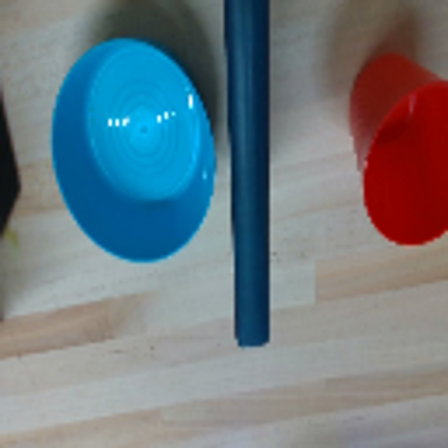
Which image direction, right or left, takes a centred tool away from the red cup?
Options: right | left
left

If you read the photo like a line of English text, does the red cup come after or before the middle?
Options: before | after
after

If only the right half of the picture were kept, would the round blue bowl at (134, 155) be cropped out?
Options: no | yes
yes

